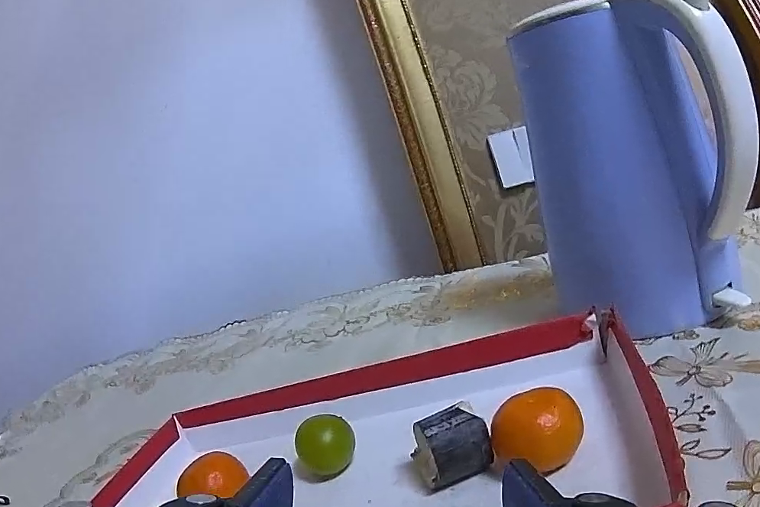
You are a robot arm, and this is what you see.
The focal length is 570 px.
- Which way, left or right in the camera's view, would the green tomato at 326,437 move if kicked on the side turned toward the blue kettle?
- Left.
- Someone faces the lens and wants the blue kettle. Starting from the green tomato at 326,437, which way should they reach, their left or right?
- Left.
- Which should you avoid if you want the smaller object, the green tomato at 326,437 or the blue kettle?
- The blue kettle.
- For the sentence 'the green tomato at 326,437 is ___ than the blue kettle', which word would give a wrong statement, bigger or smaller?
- Bigger.
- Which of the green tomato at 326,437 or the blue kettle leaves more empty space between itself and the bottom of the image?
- The blue kettle.
